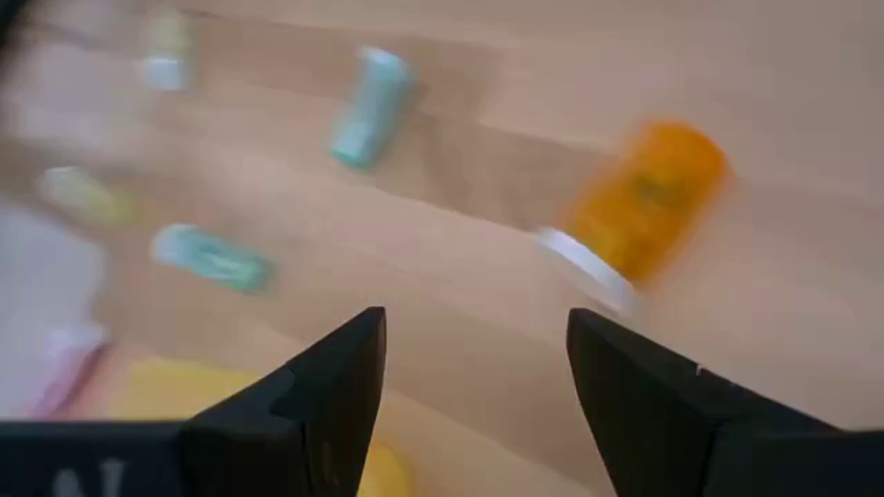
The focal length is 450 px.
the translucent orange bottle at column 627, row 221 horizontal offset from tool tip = right by 6cm
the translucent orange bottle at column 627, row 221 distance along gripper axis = 8cm
